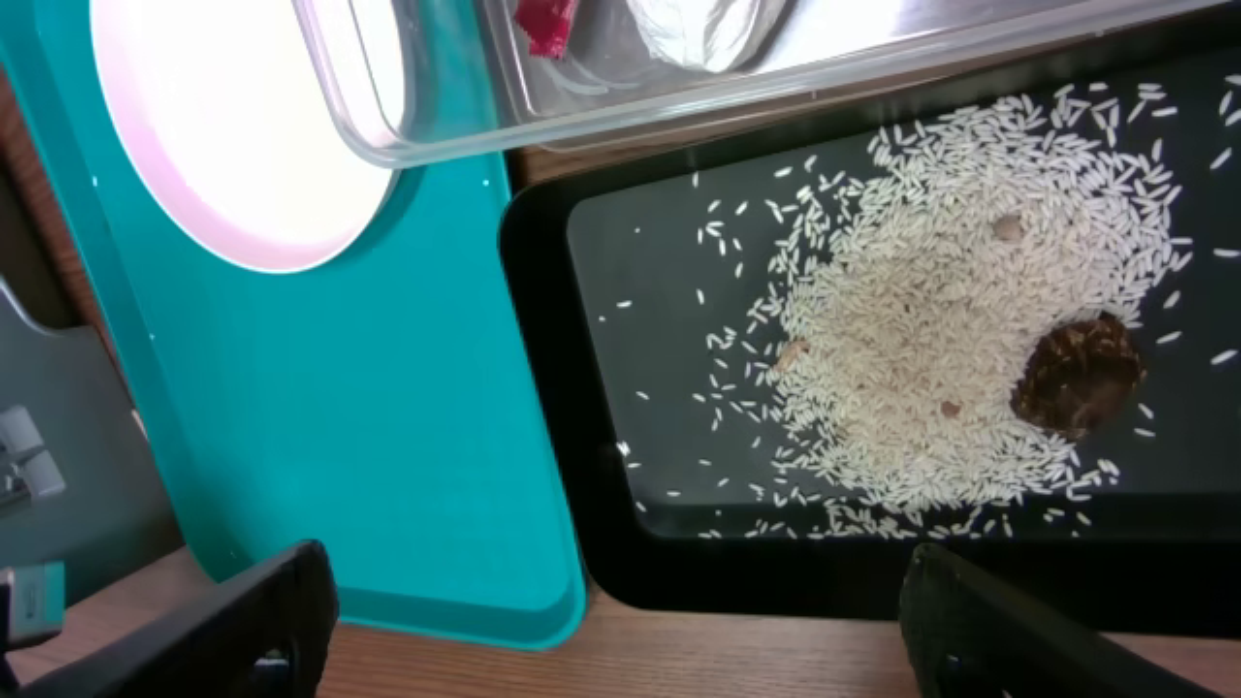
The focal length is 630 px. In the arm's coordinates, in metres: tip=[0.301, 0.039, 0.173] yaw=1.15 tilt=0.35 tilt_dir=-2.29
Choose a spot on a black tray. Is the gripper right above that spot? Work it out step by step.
Black tray: at (1148, 572)
Where the gripper would land: (763, 300)
Gap right in the picture ≈ 0.146 m
Gap up in the picture ≈ -0.087 m
Picture right, in the arm's axes = (cos(yaw), sin(yaw)) = (cos(1.15), sin(1.15)) = (0.408, 0.913)
Picture up, in the arm's axes = (-sin(yaw), cos(yaw)) = (-0.913, 0.408)
Move = gap right · picture right + gap up · picture up = 0.146 · (0.408, 0.913) + (-0.087) · (-0.913, 0.408) = (0.139, 0.098) m
Target = tip + move = (0.301, 0.039) + (0.139, 0.098) = (0.440, 0.137) m
Length of the move = √(0.139² + 0.098²) = 0.170 m
Lined up (within 0.02 m)? 0.170 ≥ 0.02, so no
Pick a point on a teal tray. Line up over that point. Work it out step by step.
Teal tray: at (334, 386)
Where the gripper would land: (763, 300)
Gap right in the picture ≈ -0.234 m
Gap up in the picture ≈ -0.073 m
Picture right, in the arm's axes = (cos(yaw), sin(yaw)) = (cos(1.15), sin(1.15)) = (0.408, 0.913)
Picture up, in the arm's axes = (-sin(yaw), cos(yaw)) = (-0.913, 0.408)
Move = gap right · picture right + gap up · picture up = -0.234 · (0.408, 0.913) + (-0.073) · (-0.913, 0.408) = (-0.029, -0.243) m
Target = tip + move = (0.301, 0.039) + (-0.029, -0.243) = (0.272, -0.204) m
Length of the move = √((-0.029)² + (-0.243)²) = 0.245 m
Lined up before the move (within 0.02 m)? 0.245 ≥ 0.02, so no
